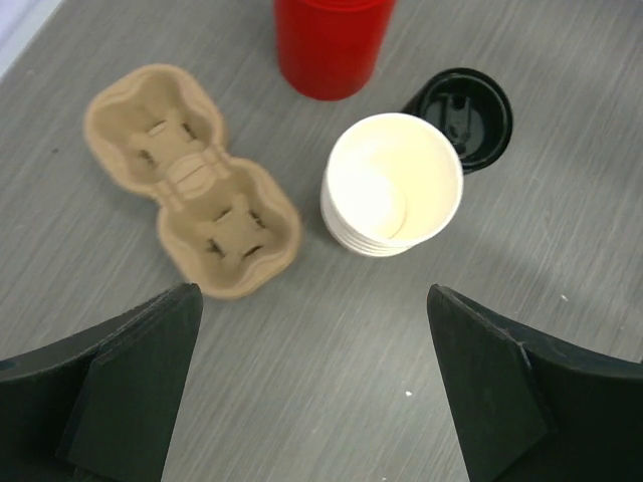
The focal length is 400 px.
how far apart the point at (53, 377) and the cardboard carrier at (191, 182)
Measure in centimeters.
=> 27.8cm
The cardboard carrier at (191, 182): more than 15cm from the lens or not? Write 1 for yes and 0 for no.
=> 1
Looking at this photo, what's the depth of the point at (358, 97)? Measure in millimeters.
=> 415mm
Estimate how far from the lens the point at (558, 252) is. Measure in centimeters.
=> 40.4cm
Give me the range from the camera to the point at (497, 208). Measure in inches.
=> 16.0in
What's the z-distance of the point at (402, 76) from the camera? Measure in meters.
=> 0.420m
